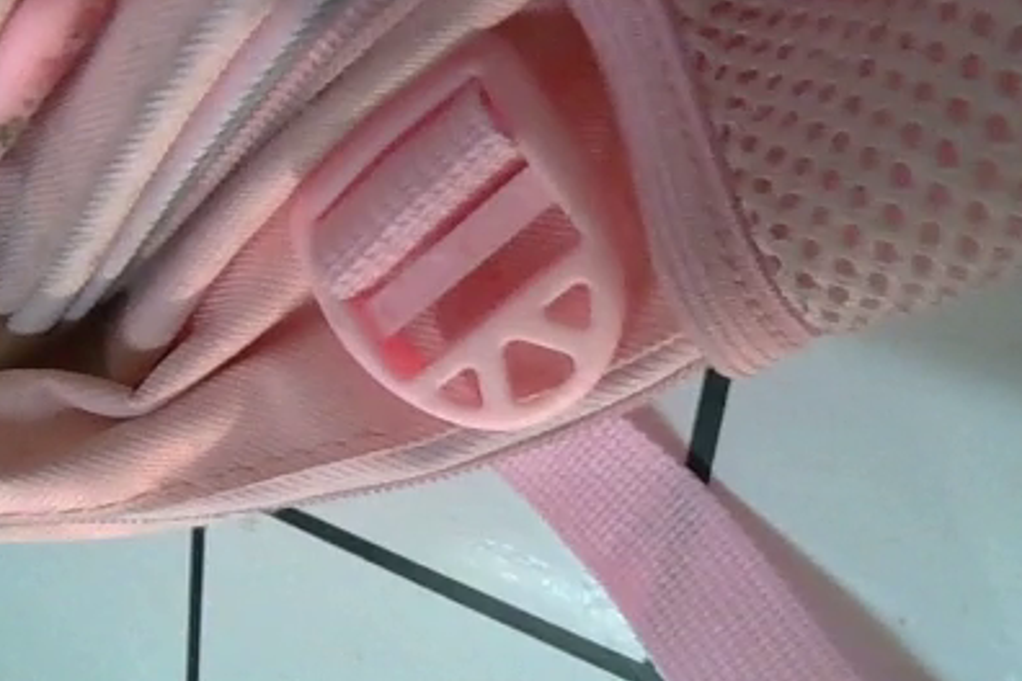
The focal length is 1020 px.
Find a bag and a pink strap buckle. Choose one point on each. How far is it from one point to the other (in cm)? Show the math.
Bag: pixel (181, 140), depth ≈ 10.9 cm
Pink strap buckle: pixel (455, 236), depth ≈ 10.7 cm
Difference in the image plane ≈ 3.1 cm
Depth difference = 10.9 - 10.7 = 0.2 cm
Total distance = √(difference in the image plane² + depth difference²) = √(3.1² + 0.2²) = 3.1 cm
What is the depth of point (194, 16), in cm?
10.4
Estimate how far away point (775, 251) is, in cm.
9.1
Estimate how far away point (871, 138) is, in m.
0.085
